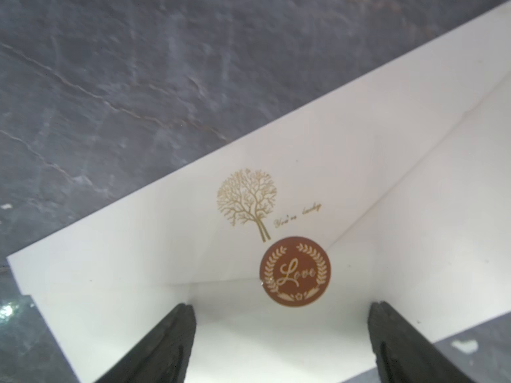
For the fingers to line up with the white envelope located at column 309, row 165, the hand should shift 0.011 metres right.
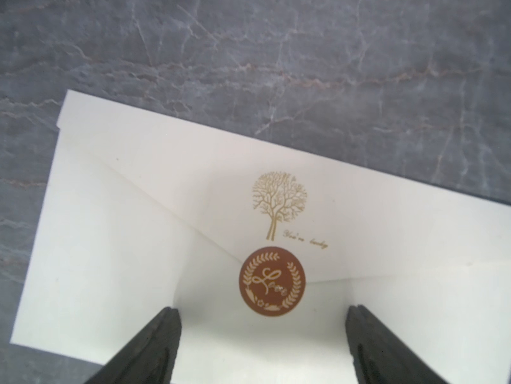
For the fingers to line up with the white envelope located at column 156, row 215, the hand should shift 0.047 metres left.
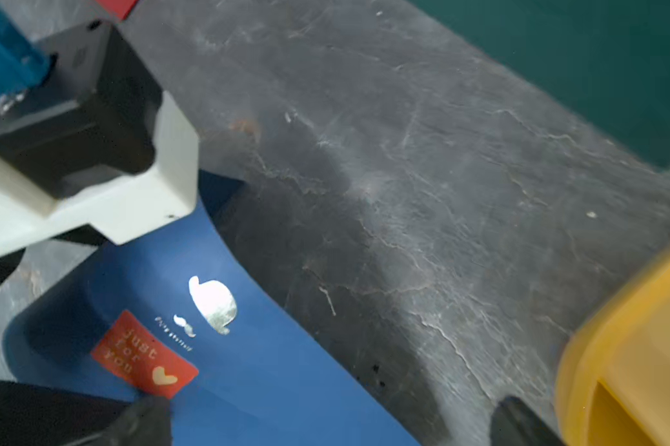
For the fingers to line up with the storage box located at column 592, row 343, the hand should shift 0.076 metres right.
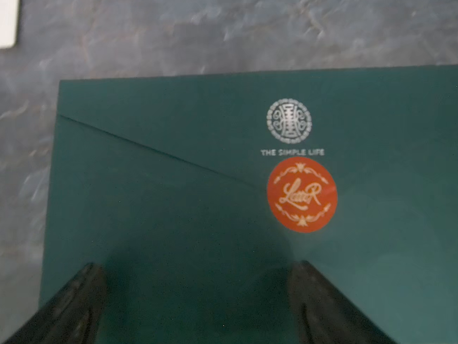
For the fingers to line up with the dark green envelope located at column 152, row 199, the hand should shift 0.018 metres left.
